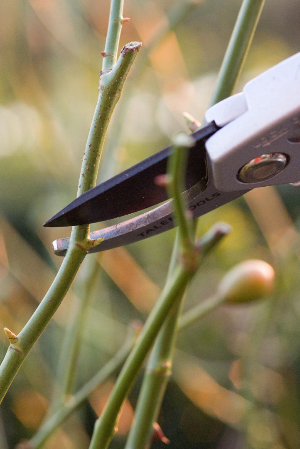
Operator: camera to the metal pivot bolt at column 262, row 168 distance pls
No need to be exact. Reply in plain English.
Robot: I'd say 167 millimetres.
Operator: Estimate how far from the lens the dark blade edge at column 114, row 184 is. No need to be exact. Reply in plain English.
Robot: Approximately 160 millimetres.
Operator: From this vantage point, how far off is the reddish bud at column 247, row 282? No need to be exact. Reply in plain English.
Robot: Close to 251 millimetres.
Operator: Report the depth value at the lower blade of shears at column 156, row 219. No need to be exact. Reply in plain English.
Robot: 173 millimetres or so.
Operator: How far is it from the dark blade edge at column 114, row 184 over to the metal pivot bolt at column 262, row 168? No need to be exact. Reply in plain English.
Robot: My estimate is 36 millimetres.
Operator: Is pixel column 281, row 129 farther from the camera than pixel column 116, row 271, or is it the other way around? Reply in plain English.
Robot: The farther one is pixel column 116, row 271.
